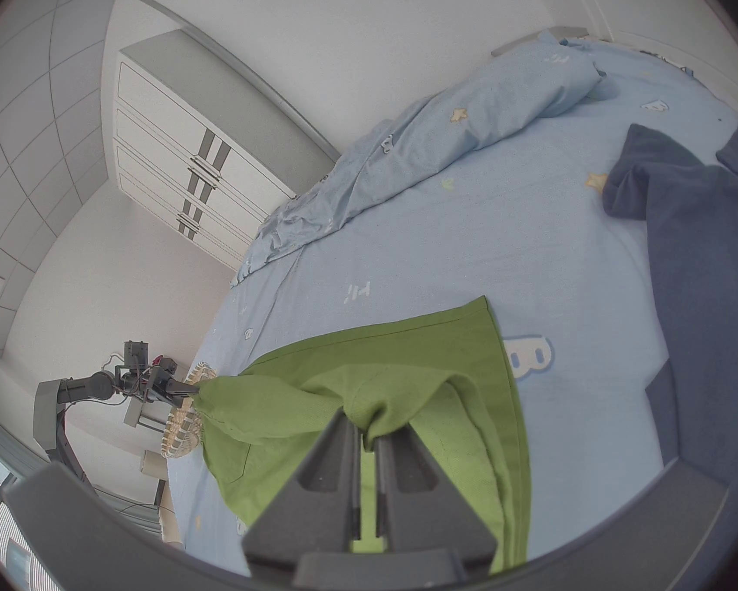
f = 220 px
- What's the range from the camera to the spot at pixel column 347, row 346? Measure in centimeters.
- 27.1cm.
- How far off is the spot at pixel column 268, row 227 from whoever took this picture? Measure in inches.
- 33.9in.
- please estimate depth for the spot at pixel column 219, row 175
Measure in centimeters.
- 113.8cm.
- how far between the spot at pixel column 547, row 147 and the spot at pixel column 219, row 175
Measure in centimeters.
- 159.9cm.
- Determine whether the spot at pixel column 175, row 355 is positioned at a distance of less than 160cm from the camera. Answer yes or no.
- No.
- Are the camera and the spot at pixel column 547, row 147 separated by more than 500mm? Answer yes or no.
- No.
